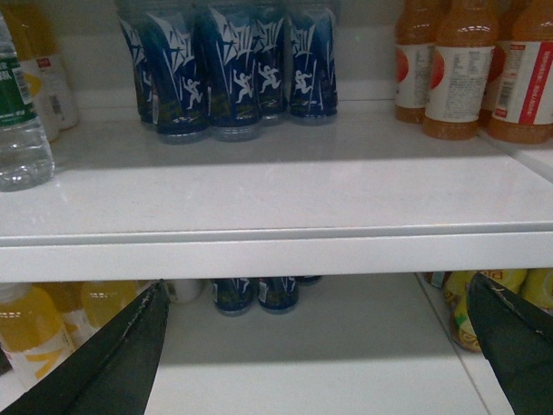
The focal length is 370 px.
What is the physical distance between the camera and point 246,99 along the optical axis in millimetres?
438

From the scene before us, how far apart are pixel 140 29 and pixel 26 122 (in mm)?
158

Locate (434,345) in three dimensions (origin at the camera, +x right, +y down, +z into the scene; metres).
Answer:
(0.237, 0.208, 0.534)

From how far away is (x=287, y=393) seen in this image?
0.480 meters

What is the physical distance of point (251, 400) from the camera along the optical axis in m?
0.473

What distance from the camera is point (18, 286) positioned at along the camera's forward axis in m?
0.409

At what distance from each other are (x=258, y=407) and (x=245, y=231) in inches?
11.96

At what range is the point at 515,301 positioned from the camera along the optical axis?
8.4cm

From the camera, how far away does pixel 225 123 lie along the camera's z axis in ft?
1.481

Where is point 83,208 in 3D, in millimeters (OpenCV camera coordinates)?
(-169, 1, 322)

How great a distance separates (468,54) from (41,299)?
56.2cm

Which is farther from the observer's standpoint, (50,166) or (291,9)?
(291,9)

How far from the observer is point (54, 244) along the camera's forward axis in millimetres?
284

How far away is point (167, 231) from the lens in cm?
28.4

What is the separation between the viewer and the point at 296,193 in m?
0.333

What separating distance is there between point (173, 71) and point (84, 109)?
22.8 cm

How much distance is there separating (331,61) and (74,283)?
0.443 meters

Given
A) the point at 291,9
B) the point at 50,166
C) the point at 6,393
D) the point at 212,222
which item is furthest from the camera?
the point at 6,393

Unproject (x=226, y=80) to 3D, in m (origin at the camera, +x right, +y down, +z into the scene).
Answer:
(-0.058, -0.147, 0.426)

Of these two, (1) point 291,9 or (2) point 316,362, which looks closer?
(1) point 291,9

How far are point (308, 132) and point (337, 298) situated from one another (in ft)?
0.985

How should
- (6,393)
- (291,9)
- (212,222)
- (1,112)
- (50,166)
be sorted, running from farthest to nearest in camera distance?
(6,393), (291,9), (50,166), (1,112), (212,222)

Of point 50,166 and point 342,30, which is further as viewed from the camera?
point 342,30
